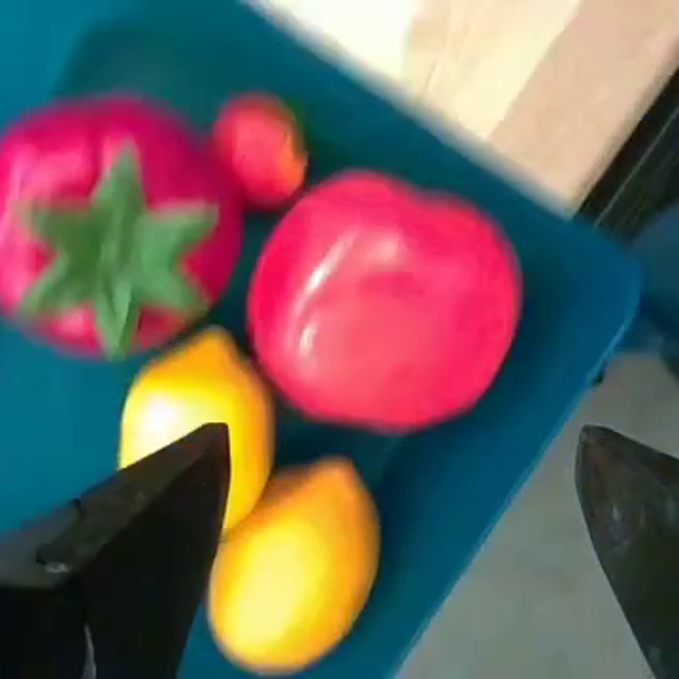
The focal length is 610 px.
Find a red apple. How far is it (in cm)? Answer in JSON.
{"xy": [383, 298], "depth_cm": 17.0}
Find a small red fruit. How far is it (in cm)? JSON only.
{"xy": [263, 146], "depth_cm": 17.6}
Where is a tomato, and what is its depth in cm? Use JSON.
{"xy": [106, 223], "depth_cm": 14.7}
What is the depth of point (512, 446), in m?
0.203
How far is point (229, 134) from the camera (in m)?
0.176
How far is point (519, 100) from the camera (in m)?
0.220
